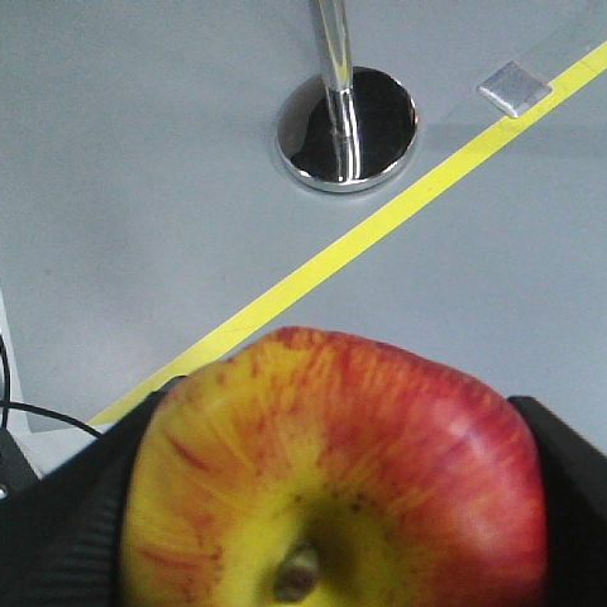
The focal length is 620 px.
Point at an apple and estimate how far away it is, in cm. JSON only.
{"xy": [319, 468], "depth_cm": 9.2}
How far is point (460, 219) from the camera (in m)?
1.274
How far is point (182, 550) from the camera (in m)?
0.088
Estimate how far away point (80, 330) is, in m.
1.246
